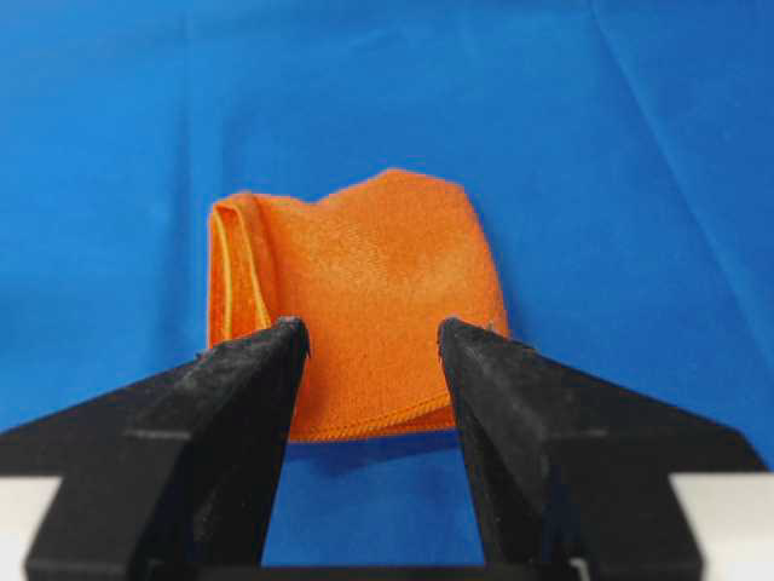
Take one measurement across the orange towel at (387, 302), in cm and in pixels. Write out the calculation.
Real size ≈ 14.0 cm
Endpoints: (210, 325), (499, 288)
Size in the image = √((499 - 210)² + (325 - 288)²) = 291 px
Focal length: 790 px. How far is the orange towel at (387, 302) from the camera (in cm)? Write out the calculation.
Depth = focal length · real size / size in the image = 790 · 14.0 / 291 = 38.0 cm
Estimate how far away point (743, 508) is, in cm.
7.6
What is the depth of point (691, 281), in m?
0.396
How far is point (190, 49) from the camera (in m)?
0.534
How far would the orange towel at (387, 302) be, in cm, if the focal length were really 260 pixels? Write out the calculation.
Depth = focal length · real size / size in the image = 260 · 14.0 / 291 = 12.5 cm
